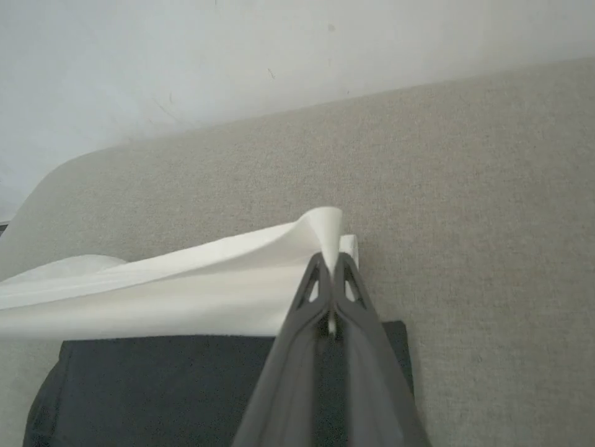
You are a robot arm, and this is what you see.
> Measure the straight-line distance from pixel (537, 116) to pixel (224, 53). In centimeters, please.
Best guess: 46.8 centimeters.
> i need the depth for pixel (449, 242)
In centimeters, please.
It's roughly 23.7 centimeters from the lens.
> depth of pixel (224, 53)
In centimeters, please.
I'd estimate 51.8 centimeters.
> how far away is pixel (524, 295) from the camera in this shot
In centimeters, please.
Depth: 19.8 centimeters.
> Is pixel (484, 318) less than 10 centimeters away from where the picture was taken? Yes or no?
no
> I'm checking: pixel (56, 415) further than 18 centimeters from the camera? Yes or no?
yes
